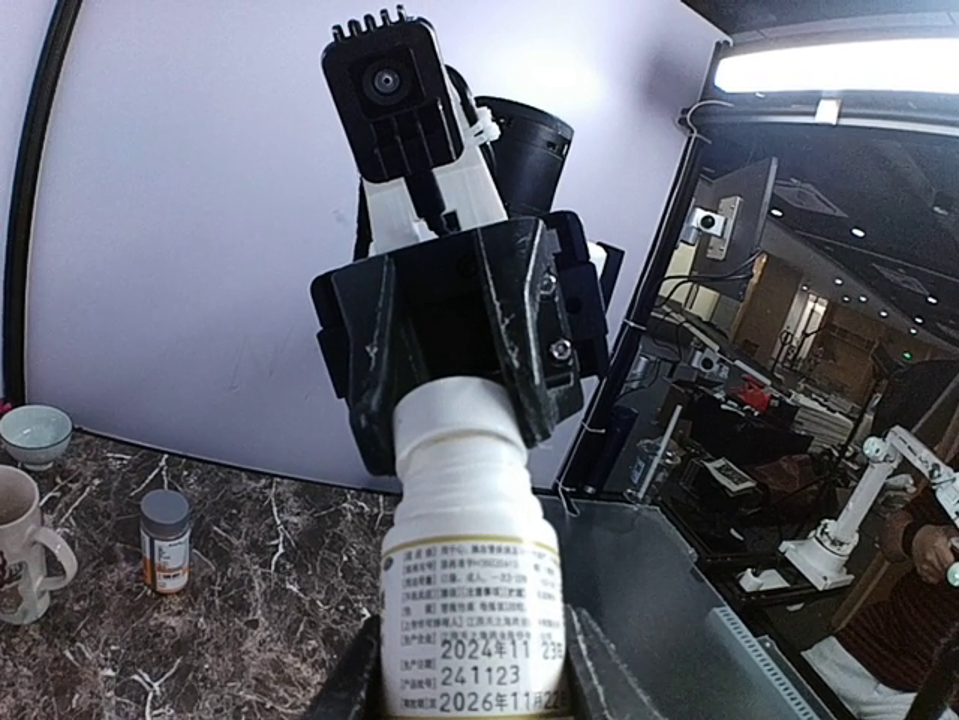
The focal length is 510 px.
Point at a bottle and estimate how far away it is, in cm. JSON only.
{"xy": [471, 581], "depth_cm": 7.5}
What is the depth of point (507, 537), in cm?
8.1
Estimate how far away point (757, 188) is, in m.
0.670
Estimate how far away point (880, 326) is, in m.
3.910
